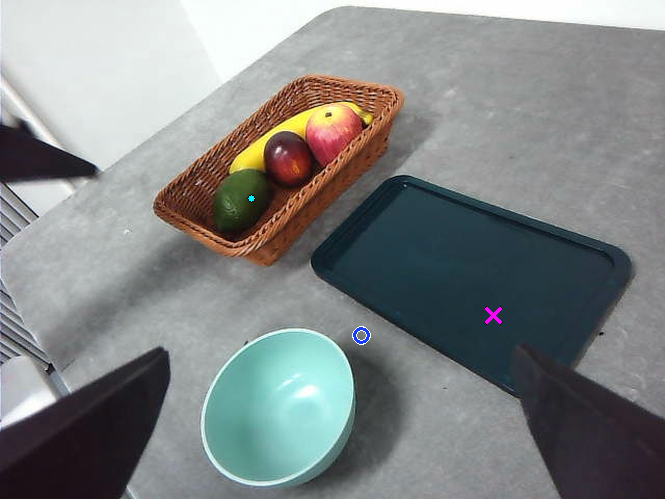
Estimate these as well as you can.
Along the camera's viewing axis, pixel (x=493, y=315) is 402 mm out.
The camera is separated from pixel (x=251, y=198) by 541 mm.
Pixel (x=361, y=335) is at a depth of 432 mm.
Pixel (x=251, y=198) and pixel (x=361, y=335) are 214 mm apart.
